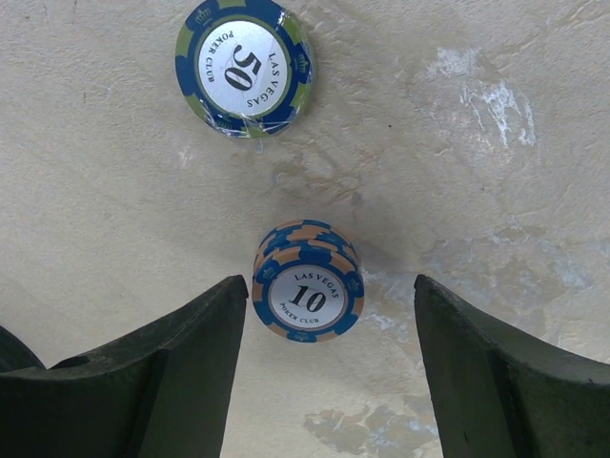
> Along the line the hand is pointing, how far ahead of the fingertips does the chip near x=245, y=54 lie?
3.5 centimeters
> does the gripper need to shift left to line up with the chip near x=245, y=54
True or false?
true
